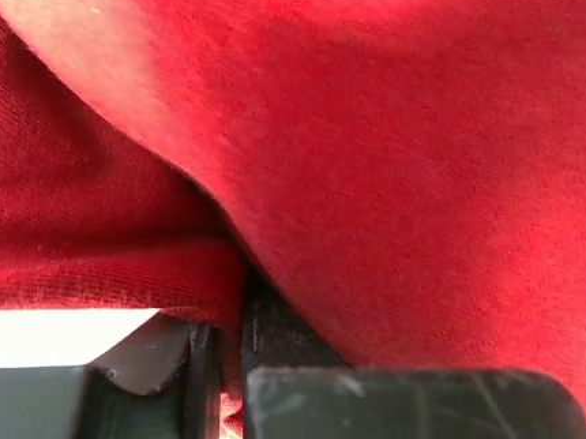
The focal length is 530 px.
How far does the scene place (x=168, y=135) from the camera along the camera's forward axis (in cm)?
9.5

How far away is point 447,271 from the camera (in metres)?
0.101

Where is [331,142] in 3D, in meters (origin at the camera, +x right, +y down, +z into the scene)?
(0.007, -0.013, 0.092)

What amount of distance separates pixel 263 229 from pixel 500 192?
0.139 feet

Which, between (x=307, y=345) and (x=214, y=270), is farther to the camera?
(x=214, y=270)

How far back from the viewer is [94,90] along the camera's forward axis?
0.306 ft

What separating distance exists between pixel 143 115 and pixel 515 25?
0.208ft

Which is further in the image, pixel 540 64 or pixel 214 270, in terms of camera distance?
pixel 214 270

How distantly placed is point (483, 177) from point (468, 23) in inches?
1.03

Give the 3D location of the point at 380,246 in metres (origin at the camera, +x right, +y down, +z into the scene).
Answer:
(0.016, 0.005, 0.099)

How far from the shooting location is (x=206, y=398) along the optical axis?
0.083 metres

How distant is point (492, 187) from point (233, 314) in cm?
5.4

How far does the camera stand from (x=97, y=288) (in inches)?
3.75

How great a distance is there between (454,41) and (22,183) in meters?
0.080

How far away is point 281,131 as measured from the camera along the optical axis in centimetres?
9.0

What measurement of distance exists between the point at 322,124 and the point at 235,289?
0.039 m

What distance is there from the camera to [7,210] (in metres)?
0.097

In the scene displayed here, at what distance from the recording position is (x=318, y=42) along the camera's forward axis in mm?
86

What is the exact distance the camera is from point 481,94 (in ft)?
0.293

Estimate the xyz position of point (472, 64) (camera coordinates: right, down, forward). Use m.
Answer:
(0.029, -0.025, 0.088)
